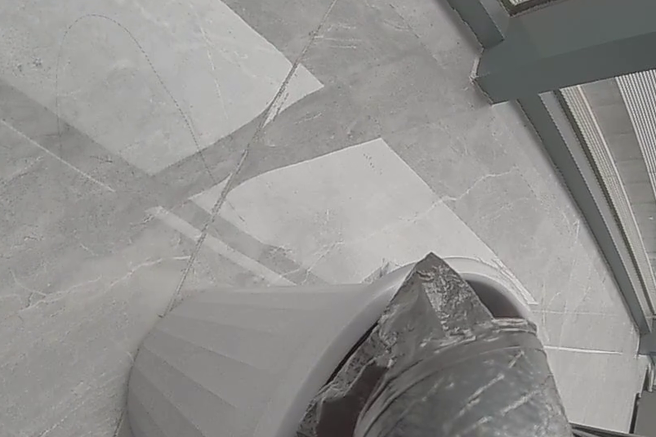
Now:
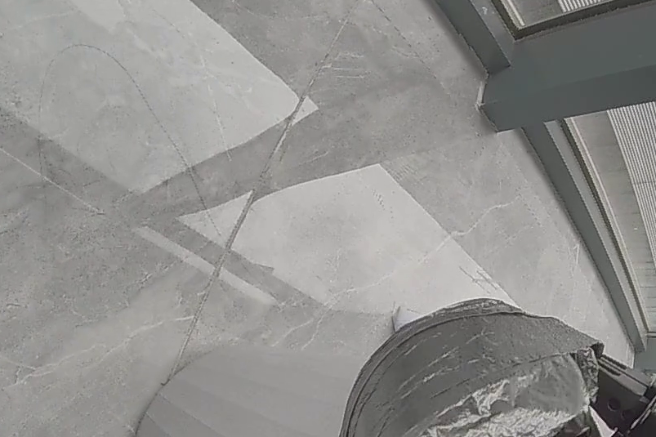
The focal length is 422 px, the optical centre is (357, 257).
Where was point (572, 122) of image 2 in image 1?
[569, 94]
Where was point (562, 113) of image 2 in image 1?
[558, 84]
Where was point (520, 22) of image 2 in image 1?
out of view
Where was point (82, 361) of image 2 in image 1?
[88, 290]
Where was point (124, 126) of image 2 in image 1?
[131, 85]
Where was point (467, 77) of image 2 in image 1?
[461, 50]
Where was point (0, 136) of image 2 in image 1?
[22, 92]
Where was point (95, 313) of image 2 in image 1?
[102, 248]
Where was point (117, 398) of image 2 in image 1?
[118, 326]
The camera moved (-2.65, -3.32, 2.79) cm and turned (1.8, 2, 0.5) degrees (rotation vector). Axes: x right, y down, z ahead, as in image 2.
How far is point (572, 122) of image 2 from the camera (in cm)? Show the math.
Match in image 1: (569, 94)
Lens distortion: too large to triangulate
Depth ≈ 75.8 cm
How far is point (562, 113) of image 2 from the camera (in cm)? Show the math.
Match in image 1: (558, 84)
Lens distortion: too large to triangulate
Depth ≈ 56.9 cm
